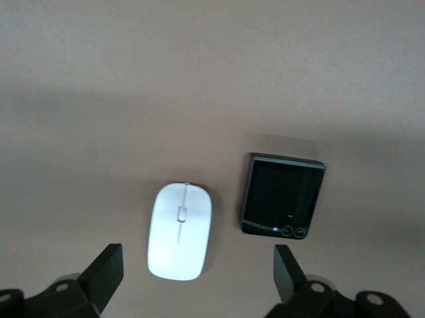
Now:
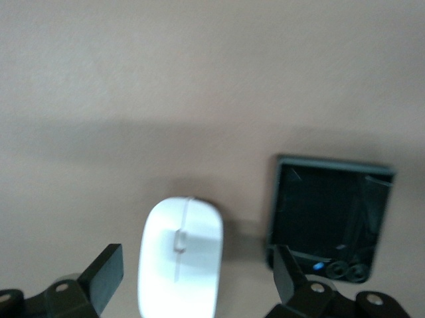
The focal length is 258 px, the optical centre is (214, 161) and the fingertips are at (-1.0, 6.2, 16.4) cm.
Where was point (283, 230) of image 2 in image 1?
[252, 206]
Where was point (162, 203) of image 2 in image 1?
[167, 187]
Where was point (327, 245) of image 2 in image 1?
[281, 215]
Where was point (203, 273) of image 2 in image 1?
[197, 237]
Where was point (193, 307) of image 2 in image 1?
[189, 260]
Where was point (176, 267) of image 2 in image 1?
[178, 232]
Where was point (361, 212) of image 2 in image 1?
[305, 193]
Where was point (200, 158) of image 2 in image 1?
[195, 154]
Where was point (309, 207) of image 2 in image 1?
[270, 190]
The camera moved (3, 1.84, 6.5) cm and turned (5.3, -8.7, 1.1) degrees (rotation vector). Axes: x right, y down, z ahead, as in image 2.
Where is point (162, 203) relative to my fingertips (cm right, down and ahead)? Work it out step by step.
In image 1: (167, 187)
Lens distortion: small
Corrected for the turn = (167, 187) rotated by (-5.3, 8.7, -1.1) degrees = (207, 211)
Disparity in x = 207 - 162 = 45 px
Pixels from centre = 207 - 214 = -7 px
Depth = (focal length * move right - pixels from centre * move ahead) / disparity = (258 * 3 - (-7) * 6.5) / 45 = (774 - (-45.5)) / 45 = 819.5 / 45 = 18.2 cm
Right of the camera = (x - centre x) * depth / focal length = (162 - 214) * 18.2 / 258 = -3.7 cm
Down from the camera = (y - centre y) * depth / focal length = (203 - 161) * 18.2 / 258 = 3.0 cm
Offset = (right, down, depth) - fingertips = (-3.7, 3.0, 18.2) - (-1.0, 6.2, 16.4) = (-2.7, -3.2, 1.8) cm
Would the fingertips close on that exact spot? no
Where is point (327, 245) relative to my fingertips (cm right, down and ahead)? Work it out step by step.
In image 1: (281, 215)
Lens distortion: small
Corrected for the turn = (281, 215) rotated by (-5.3, 8.7, -1.1) degrees = (329, 242)
Disparity in y = 242 - 245 = -3 px, too small to triangulate
Estimated depth ≈ 16.9 cm
Right of the camera = (x - centre x) * depth / focal length = (327 - 214) * 16.9 / 258 = 7.4 cm
Down from the camera = (y - centre y) * depth / focal length = (245 - 161) * 16.9 / 258 = 5.5 cm
Offset = (right, down, depth) - fingertips = (7.4, 5.5, 16.9) - (-1.0, 6.2, 16.4) = (8.4, -0.7, 0.5) cm
Would the fingertips close on that exact spot? no
